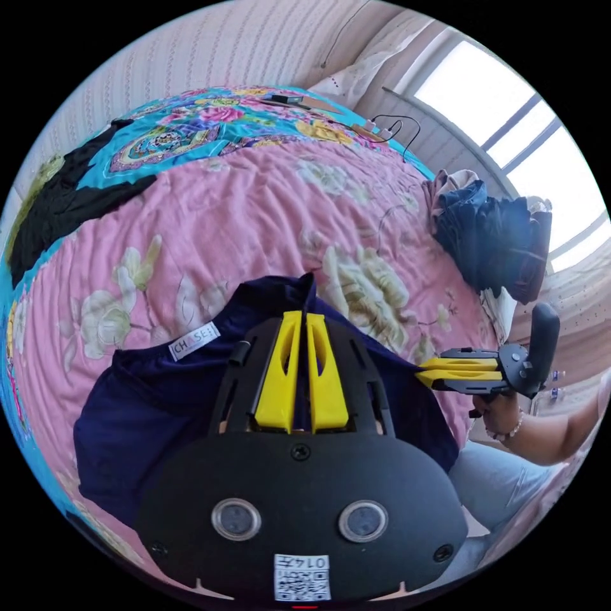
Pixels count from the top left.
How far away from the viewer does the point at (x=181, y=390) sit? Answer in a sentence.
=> The point at (x=181, y=390) sits about 154 millimeters away.
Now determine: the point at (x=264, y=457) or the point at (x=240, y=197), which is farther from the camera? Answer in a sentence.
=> It would be the point at (x=240, y=197).
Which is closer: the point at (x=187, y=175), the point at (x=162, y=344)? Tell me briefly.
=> The point at (x=162, y=344), it seems.
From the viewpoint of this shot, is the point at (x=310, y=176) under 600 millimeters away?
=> Yep.
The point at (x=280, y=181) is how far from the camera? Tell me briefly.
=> 274 millimeters, roughly.
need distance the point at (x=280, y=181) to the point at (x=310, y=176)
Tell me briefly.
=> Just about 73 millimeters.
